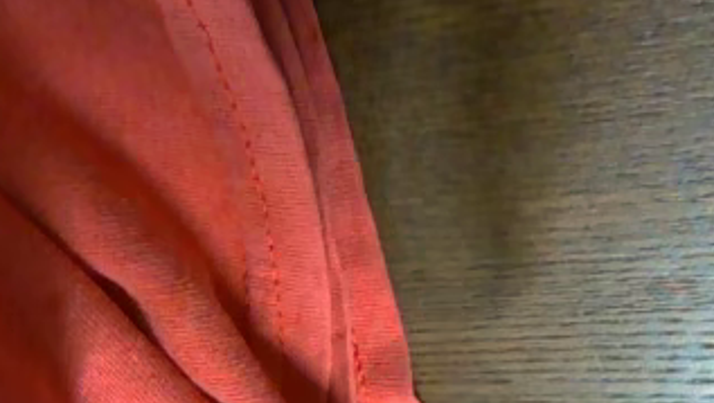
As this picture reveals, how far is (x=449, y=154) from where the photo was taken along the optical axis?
11.3 centimetres

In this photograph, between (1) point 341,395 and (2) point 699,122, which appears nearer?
(2) point 699,122

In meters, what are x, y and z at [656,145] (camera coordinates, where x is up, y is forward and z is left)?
(0.008, 0.105, -0.042)

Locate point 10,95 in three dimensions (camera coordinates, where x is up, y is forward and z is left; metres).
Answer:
(0.017, 0.123, 0.058)

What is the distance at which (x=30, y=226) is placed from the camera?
0.418 feet

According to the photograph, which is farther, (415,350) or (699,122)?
(415,350)

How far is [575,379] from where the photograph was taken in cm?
12.2

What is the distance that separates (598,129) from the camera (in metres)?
0.106

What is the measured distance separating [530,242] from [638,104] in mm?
26

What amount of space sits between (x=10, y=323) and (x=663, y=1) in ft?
0.394

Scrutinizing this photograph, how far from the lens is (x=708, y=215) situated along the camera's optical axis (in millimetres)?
107

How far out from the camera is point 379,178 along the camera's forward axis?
0.384 ft

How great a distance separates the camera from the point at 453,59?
0.107m

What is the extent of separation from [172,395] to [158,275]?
2.4 cm

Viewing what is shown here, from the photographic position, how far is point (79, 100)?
0.120 metres

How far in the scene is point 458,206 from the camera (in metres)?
0.115

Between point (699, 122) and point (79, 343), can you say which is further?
point (79, 343)

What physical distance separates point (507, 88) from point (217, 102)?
1.73 inches

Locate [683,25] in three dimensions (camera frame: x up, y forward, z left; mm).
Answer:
(23, 98, -43)

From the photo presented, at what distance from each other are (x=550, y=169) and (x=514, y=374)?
3.8 cm

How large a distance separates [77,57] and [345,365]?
0.220ft
